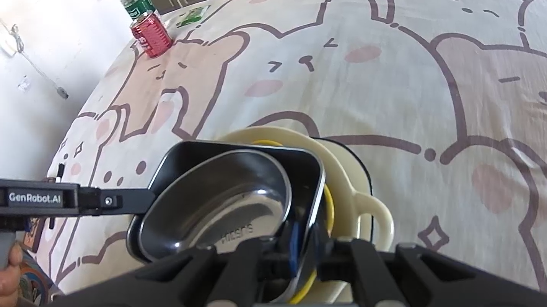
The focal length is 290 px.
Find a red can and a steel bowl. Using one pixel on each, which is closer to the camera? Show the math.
Red can: pixel (151, 33), depth ≈ 48.5 cm
Steel bowl: pixel (226, 203), depth ≈ 19.0 cm
Compare the depths: 19.0 < 48.5
Closer to the camera: steel bowl
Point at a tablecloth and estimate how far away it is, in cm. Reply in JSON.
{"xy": [420, 73], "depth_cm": 31.9}
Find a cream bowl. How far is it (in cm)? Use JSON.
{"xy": [367, 211], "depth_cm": 18.8}
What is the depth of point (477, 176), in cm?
23.7
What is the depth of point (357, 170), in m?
0.226
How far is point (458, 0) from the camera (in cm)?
38.6
